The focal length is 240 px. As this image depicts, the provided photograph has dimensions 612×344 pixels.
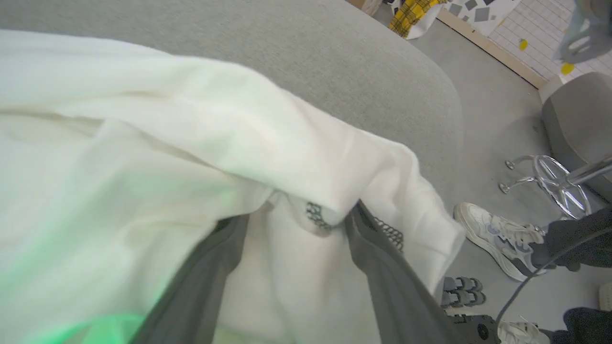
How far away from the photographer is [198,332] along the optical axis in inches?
2.13

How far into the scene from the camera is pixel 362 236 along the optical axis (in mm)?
80

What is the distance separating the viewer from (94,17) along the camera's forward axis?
0.552ft

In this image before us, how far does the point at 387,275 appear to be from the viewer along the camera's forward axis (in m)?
0.067

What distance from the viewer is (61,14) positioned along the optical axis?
0.160 metres

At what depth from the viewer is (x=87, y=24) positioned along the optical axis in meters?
0.163

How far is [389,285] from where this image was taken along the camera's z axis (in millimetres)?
64

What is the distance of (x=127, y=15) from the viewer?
0.590 ft

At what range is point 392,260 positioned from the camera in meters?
0.069
